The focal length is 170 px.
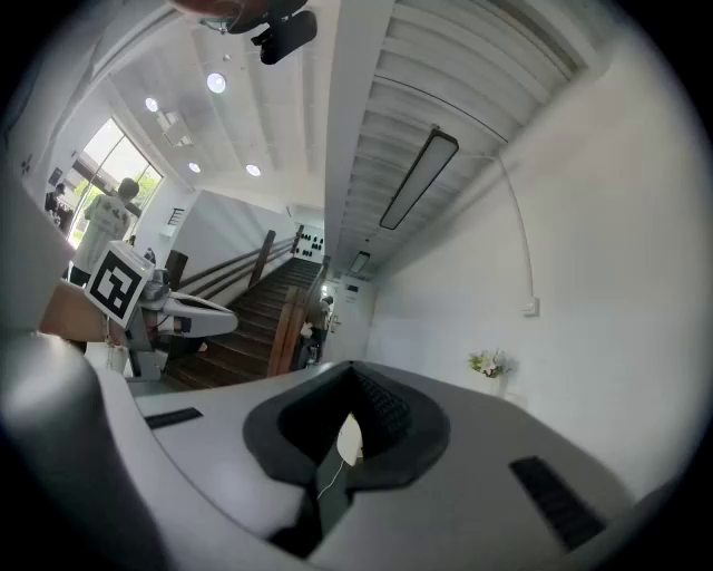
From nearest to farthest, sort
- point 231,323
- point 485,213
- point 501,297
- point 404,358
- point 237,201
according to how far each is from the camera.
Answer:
point 231,323
point 501,297
point 485,213
point 404,358
point 237,201

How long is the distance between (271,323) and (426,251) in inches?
98.83

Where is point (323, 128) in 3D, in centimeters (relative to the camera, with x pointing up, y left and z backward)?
(237.6, 48.0, -208.4)

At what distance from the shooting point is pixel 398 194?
137.1 cm

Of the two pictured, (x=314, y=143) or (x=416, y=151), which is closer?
(x=416, y=151)

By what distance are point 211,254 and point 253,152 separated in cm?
251.3

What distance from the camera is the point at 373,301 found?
364.0 centimetres

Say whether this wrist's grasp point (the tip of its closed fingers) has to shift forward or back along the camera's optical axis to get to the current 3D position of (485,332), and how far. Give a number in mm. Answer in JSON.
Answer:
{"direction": "forward", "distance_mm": 803}

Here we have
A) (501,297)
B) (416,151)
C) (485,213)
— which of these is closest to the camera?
(501,297)

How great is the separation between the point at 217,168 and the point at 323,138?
314.2cm

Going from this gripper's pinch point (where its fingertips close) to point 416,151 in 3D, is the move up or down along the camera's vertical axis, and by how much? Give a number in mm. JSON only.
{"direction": "up", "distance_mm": 1224}

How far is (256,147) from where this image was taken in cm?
260.5

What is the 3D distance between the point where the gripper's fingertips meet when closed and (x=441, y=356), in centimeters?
148.1

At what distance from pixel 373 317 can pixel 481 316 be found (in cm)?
264.0

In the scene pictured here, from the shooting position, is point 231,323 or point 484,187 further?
point 484,187

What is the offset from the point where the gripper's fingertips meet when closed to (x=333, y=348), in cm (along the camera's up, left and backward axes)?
(-131.9, 41.5, -317.0)

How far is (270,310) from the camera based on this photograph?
2.756 meters

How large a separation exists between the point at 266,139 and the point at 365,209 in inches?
97.15

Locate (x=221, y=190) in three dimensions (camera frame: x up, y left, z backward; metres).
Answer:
(2.743, 4.021, -3.940)

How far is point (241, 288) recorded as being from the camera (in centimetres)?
286.3

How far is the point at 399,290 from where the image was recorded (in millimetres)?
2593

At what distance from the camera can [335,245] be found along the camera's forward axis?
3.219m

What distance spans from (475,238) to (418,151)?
91.7 cm

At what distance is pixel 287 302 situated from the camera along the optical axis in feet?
4.390

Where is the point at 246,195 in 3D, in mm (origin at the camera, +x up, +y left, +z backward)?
(2499, 3152, -4148)

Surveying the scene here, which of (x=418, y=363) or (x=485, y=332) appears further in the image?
(x=418, y=363)

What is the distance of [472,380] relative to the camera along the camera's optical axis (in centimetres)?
86.9
